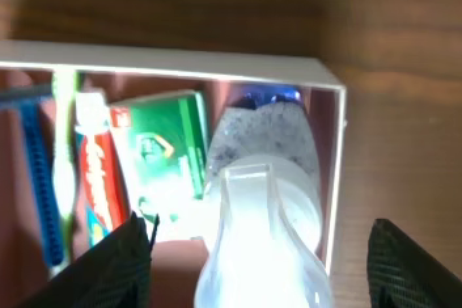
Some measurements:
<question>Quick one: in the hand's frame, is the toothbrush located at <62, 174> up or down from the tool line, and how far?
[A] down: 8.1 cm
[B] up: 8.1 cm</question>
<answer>A</answer>
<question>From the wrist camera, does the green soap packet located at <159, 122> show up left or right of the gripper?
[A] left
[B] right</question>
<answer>A</answer>
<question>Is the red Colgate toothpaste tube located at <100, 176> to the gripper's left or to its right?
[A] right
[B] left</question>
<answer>B</answer>
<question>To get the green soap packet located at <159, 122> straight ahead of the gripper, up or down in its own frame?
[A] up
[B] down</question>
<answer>B</answer>
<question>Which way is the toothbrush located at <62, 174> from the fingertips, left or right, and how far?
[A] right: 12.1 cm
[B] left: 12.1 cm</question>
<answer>B</answer>
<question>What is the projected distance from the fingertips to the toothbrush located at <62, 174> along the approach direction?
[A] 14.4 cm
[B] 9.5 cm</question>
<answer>A</answer>
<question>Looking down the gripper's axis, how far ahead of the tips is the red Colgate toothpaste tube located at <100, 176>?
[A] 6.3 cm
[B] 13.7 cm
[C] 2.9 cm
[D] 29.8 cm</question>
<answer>B</answer>
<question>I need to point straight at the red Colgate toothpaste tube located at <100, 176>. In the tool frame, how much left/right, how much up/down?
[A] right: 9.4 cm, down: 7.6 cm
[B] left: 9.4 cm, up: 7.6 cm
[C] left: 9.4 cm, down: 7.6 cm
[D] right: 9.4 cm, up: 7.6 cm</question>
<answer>C</answer>
